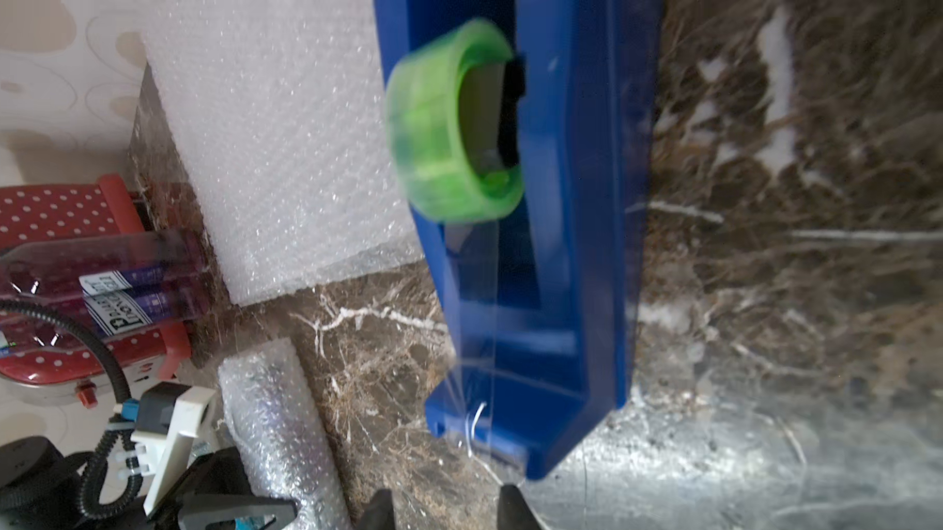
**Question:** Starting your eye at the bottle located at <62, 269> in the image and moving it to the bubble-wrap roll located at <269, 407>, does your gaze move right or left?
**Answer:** Right.

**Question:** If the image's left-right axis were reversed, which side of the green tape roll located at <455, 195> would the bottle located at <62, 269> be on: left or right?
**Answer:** Right.

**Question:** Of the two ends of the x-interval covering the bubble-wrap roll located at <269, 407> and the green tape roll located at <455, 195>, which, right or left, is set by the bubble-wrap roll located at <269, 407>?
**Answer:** Left.

